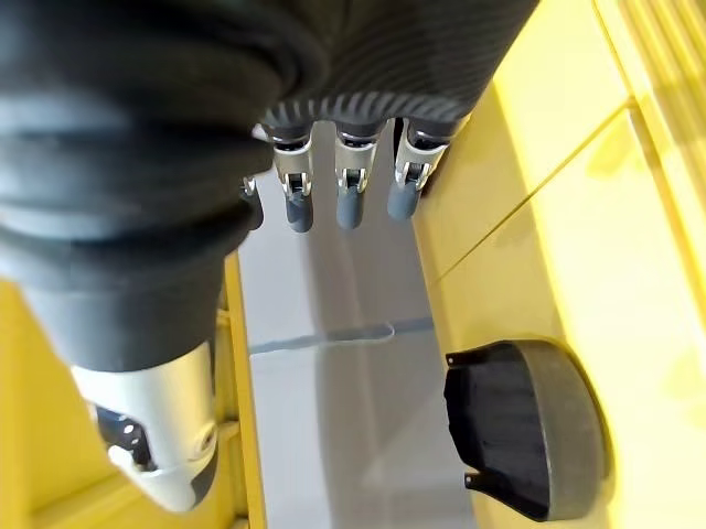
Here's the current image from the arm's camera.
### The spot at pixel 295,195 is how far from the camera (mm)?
around 181 mm

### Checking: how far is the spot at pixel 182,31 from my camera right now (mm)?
around 42 mm

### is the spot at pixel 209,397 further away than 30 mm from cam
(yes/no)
yes

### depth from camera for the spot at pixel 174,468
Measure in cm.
around 8.4 cm

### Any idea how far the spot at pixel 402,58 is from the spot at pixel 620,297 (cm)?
around 20.7 cm

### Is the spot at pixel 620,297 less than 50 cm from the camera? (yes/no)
yes

